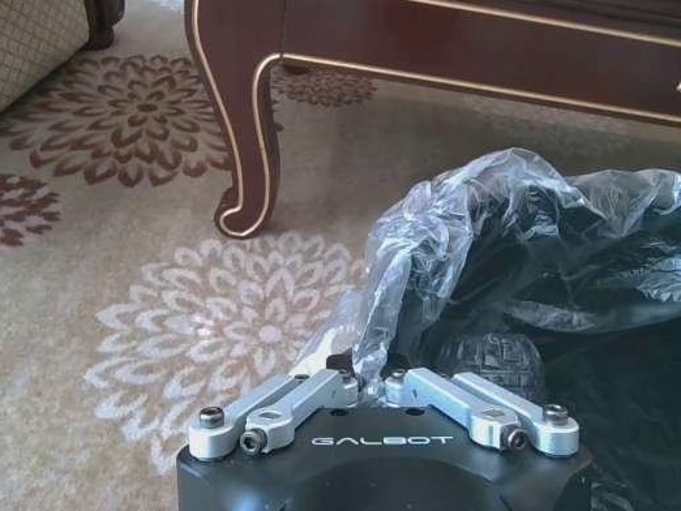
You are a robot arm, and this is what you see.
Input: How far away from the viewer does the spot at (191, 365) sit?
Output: about 64.5 centimeters
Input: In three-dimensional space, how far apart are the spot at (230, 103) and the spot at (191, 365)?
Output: about 34.5 centimeters
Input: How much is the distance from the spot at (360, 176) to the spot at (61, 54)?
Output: about 69.9 centimeters
